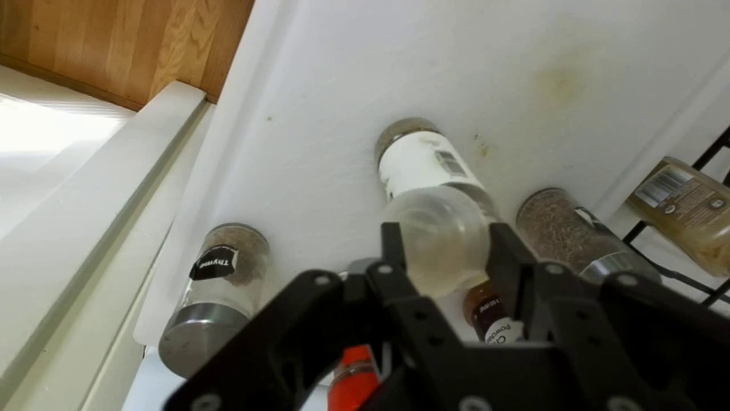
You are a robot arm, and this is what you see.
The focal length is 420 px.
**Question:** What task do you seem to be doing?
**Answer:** Handling or sorting spice jars

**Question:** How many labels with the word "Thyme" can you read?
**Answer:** One

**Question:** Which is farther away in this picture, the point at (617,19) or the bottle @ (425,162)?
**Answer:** The point at (617,19).

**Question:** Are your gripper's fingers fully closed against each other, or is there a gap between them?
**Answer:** There's a gap between them

